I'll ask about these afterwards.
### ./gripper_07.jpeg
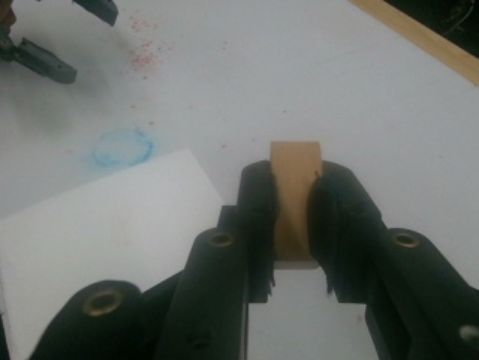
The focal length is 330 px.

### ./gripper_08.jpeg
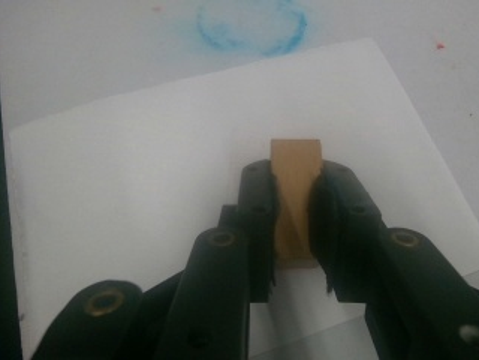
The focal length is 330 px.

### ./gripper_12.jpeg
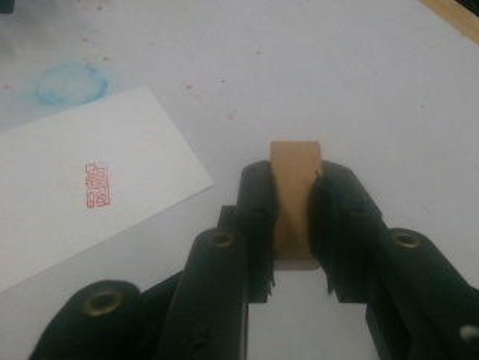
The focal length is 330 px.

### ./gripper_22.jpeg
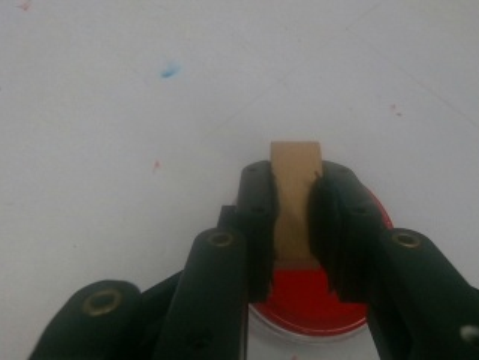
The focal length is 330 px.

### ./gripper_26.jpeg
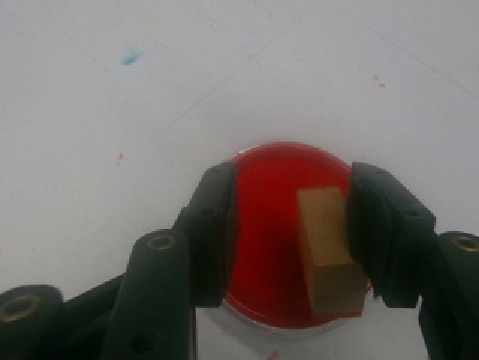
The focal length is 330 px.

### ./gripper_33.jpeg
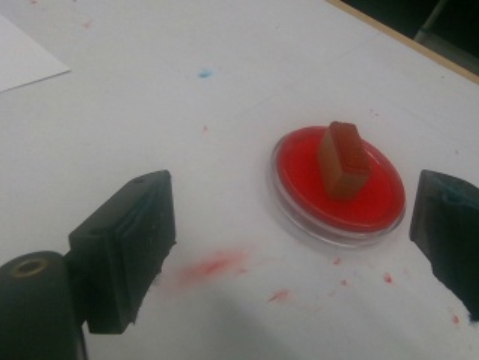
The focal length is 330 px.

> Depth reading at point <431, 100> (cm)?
29.9
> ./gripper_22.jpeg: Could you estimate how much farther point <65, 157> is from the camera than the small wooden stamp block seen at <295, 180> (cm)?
6.4
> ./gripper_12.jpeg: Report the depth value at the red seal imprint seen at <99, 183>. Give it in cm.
21.2
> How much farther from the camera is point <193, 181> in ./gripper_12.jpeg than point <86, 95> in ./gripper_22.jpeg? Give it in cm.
3.7
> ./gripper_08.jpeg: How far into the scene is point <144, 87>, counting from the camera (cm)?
13.2
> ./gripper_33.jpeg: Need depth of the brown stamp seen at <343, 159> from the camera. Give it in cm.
15.7
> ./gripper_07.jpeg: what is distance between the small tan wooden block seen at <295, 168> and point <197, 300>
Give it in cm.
5.5
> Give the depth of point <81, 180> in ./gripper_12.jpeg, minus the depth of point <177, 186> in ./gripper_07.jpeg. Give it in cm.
-5.1
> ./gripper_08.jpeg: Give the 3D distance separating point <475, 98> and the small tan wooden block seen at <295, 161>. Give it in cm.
9.3
